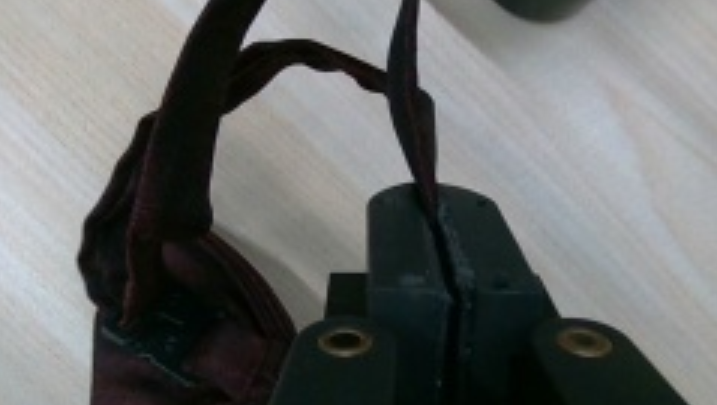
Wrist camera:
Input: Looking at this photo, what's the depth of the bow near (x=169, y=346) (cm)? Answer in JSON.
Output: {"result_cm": 16.7}
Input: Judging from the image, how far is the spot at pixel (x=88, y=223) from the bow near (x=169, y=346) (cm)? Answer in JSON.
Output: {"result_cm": 3.9}
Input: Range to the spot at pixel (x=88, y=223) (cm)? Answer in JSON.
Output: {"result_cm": 17.1}
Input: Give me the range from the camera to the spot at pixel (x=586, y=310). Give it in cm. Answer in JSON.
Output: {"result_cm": 17.9}
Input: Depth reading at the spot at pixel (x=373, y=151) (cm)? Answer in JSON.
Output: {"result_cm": 17.9}
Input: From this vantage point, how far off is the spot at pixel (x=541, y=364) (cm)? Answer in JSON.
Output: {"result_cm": 6.9}
